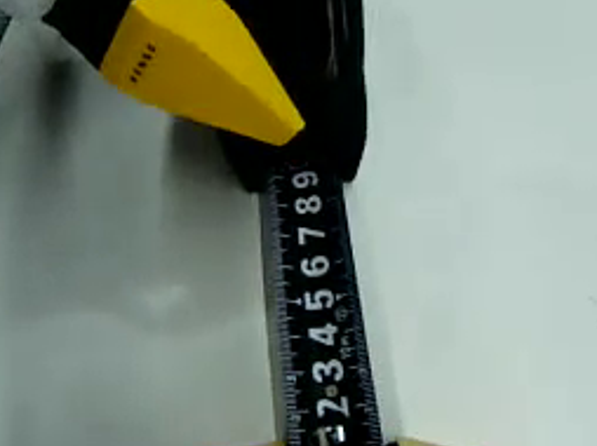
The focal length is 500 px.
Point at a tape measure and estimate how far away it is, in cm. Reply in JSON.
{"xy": [323, 374], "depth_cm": 12.2}
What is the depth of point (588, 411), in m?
0.123
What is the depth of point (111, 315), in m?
0.146
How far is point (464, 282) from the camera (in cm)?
14.5
